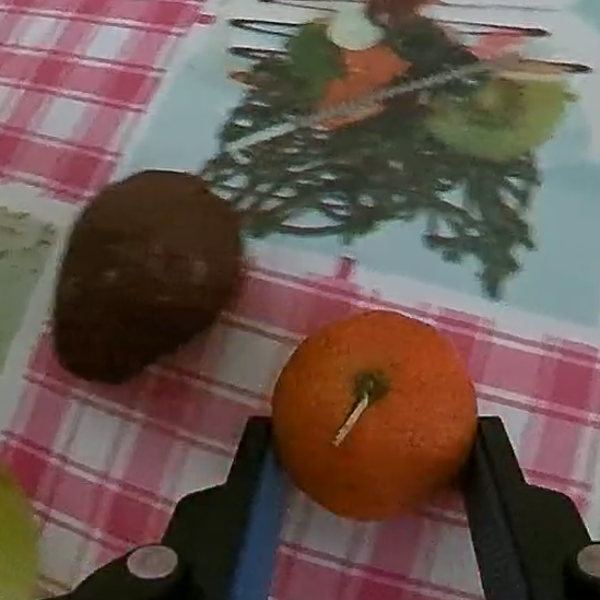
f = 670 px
The straight-line distance between the round dark brown fruit at [154, 250] and the orange fruit at [391, 369] is 4.7 cm.
The distance between the lens and the orange fruit at [391, 369] is 10.4 cm.
The range from the camera to the round dark brown fruit at [154, 250] is 11.5 cm.
For the orange fruit at [391, 369], the width is 3.3 cm.
